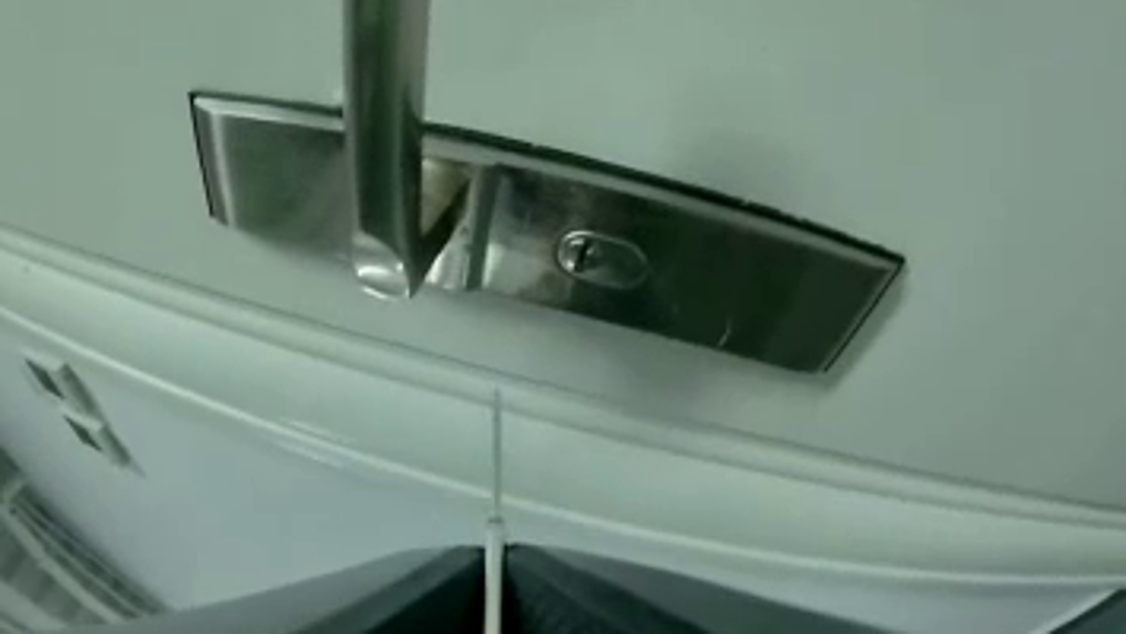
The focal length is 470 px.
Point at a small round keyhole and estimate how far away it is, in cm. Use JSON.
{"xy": [585, 255], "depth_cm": 19.6}
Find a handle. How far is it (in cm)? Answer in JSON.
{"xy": [391, 45], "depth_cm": 10.4}
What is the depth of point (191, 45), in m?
0.184
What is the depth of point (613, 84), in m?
0.163
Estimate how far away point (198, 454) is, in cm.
44.6
